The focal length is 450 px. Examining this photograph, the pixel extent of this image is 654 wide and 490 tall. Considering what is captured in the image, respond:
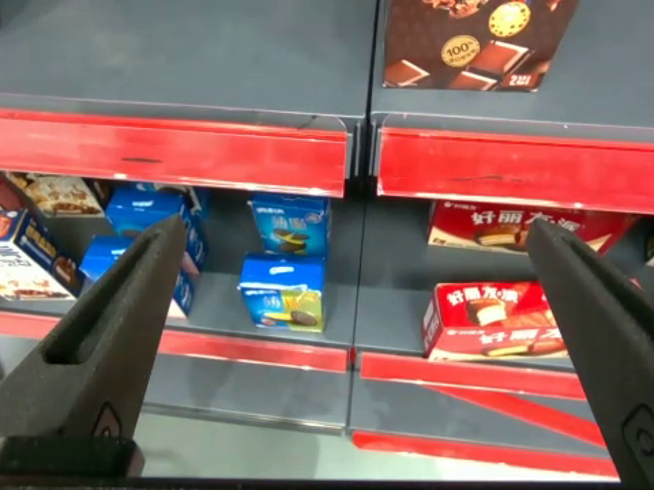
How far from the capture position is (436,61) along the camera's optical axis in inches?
10.14

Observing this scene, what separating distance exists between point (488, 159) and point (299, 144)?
11.7 cm

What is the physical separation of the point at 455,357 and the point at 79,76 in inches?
20.34

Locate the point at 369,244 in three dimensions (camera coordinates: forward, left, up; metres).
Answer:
(0.686, -0.067, 0.002)

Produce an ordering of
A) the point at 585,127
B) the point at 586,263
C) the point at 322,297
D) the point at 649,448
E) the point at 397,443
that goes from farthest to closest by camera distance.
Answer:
the point at 397,443, the point at 322,297, the point at 585,127, the point at 586,263, the point at 649,448

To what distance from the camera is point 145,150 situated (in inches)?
11.21

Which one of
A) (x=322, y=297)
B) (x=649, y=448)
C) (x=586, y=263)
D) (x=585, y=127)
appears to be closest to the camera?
(x=649, y=448)

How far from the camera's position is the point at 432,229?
66.0cm

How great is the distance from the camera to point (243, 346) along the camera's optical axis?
0.612 metres

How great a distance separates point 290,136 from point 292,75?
41mm

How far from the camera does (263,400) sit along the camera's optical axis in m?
0.912

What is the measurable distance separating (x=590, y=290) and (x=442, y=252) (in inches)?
23.30

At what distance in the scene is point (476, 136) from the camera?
263 millimetres

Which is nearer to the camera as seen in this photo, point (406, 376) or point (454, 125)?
point (454, 125)

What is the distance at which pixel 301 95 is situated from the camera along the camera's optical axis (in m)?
0.269

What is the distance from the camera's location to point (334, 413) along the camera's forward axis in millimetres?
893

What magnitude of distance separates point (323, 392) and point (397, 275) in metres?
0.378

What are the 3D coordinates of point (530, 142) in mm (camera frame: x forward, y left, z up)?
(262, -122, 62)

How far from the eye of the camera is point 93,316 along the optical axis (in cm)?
8.6

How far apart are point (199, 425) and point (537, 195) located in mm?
944

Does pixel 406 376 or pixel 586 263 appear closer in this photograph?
pixel 586 263

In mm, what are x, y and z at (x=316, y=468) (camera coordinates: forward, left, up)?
(966, 22, -490)

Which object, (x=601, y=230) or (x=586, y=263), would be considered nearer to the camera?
(x=586, y=263)
